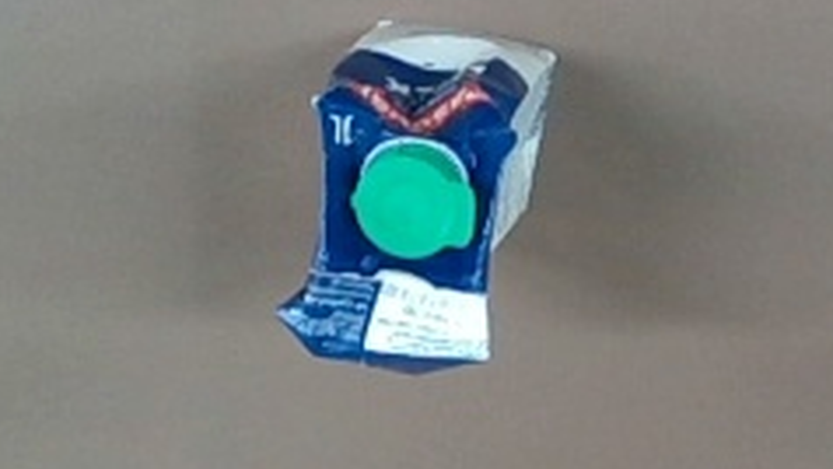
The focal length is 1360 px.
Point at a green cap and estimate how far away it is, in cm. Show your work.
Position in the image: (411, 197)
Edge pixels: (354, 212), (470, 183)
Apparent size = √((470 - 354)² + (212 - 183)²) = 120 px
Real size ≈ 3.4 cm
Depth = focal length × real size / apparent size = 1360 × 3.4 / 120 = 38.5 cm
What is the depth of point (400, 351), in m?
0.39
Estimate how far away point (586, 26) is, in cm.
56.1
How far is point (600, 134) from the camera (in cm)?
57.1
